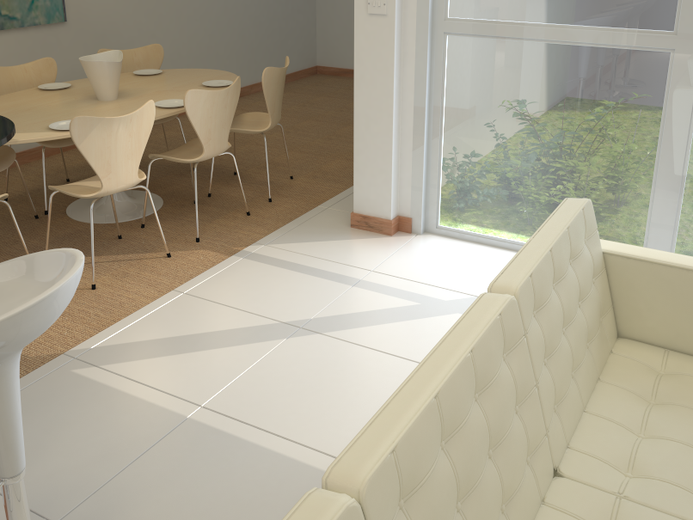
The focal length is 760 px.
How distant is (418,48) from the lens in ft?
13.5

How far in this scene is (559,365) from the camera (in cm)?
207

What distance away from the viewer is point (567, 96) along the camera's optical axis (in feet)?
12.7

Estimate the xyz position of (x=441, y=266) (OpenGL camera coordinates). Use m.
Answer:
(0.52, -0.04, -4.15)

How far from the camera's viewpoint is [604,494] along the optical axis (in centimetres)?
191

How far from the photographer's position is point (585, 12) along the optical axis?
12.1 feet

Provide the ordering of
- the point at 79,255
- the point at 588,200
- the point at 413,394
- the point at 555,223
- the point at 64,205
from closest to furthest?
the point at 413,394
the point at 79,255
the point at 555,223
the point at 588,200
the point at 64,205

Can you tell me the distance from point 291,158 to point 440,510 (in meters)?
4.77

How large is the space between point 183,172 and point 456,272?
2.51 metres

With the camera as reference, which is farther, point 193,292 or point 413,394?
point 193,292

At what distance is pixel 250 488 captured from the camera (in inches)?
102

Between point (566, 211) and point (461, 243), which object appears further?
point (461, 243)

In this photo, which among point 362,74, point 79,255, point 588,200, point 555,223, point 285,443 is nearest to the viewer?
point 79,255

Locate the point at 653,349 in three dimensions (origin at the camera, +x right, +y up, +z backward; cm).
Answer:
(100, -29, -252)

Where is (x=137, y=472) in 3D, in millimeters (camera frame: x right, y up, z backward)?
(-712, -717, -2663)

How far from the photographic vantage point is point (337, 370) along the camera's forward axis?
3234mm

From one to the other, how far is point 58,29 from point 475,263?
12.7 feet

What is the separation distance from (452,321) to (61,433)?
175 cm

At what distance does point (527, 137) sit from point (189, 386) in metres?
2.20

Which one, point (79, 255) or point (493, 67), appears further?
point (493, 67)

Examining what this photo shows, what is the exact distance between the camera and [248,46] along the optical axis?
799cm

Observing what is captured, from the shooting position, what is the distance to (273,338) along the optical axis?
11.4 ft

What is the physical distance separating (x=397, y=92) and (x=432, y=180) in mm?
563
